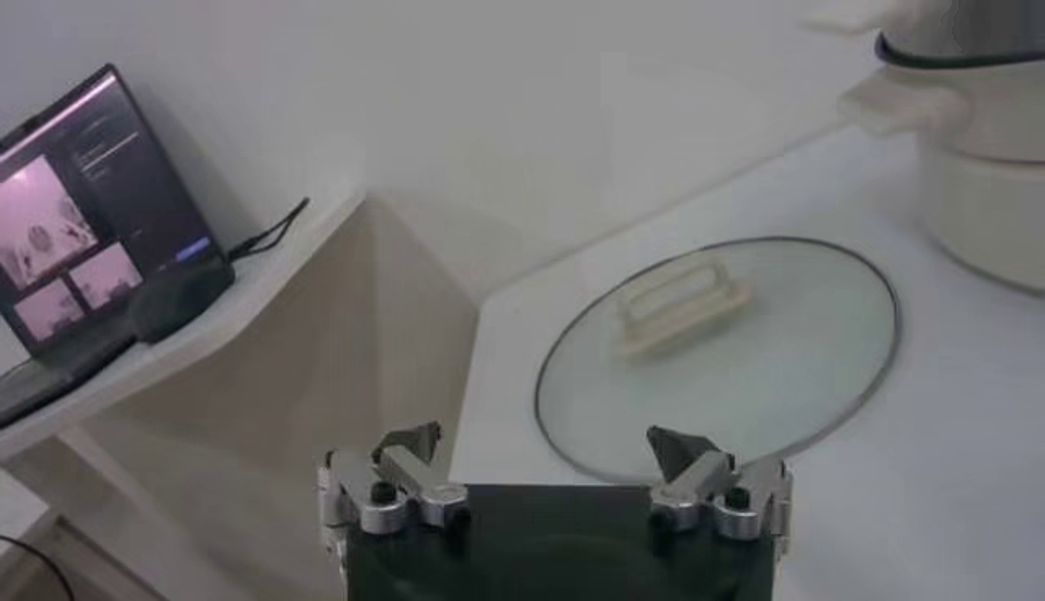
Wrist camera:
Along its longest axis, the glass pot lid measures 0.273 meters.
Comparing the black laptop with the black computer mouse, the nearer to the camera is the black computer mouse.
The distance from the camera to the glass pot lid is 0.387 meters.
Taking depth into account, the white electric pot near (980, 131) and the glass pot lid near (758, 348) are 0.178 meters apart.
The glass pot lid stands 0.060 meters high.
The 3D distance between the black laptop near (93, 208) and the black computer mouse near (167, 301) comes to 0.335 meters.
